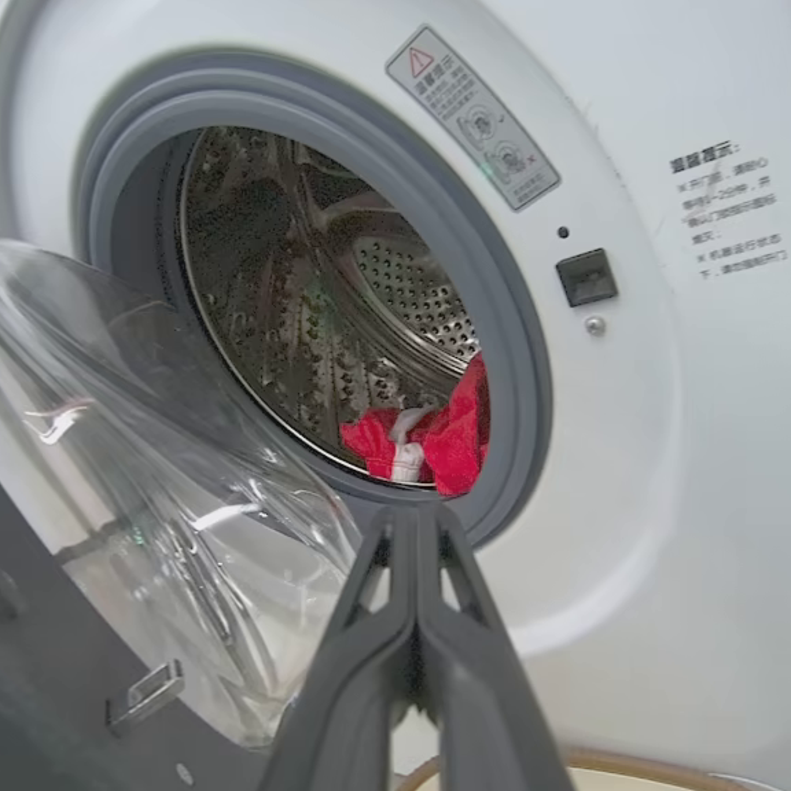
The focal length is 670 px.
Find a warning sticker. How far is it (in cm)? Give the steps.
Location: (471, 117)
Edge pixels: (405, 44), (543, 195)
Size in pixels = √((543 − 405)² + (195 − 44)²) = 205 px
Actual size ≈ 8.2 cm
Depth = focal length × actual size / size in pixels = 670 × 8.2 / 205 = 26.8 cm
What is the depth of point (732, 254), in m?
0.238
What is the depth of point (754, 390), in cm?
26.2
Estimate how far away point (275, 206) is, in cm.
66.5
